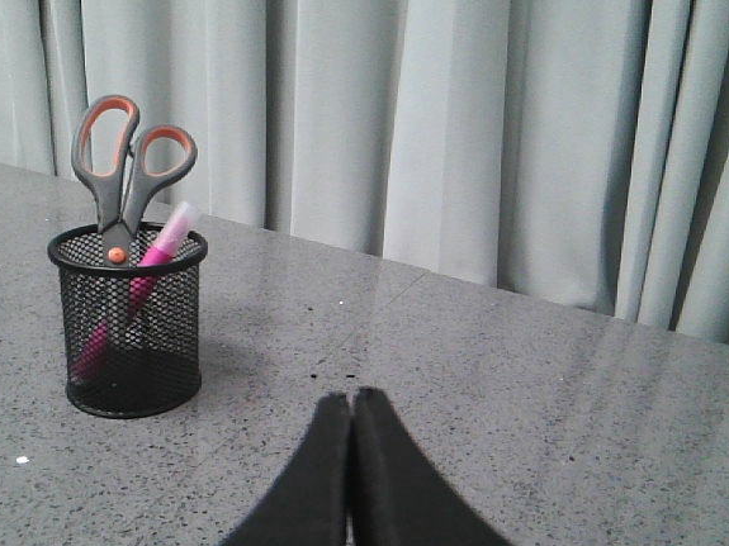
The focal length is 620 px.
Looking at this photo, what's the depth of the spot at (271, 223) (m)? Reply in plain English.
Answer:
In camera coordinates, the spot at (271, 223) has a depth of 0.769 metres.
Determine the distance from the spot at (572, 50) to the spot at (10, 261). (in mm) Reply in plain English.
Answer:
The direct distance between the spot at (572, 50) and the spot at (10, 261) works out to 552 millimetres.
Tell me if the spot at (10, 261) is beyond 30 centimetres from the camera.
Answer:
Yes.
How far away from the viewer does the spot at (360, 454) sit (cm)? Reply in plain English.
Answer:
The range from the camera to the spot at (360, 454) is 8.9 centimetres.
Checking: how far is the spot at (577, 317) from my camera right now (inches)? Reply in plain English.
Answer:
The depth of the spot at (577, 317) is 23.2 inches.
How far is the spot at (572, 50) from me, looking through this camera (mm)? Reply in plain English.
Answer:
Seen from the camera, the spot at (572, 50) lies at a depth of 587 millimetres.
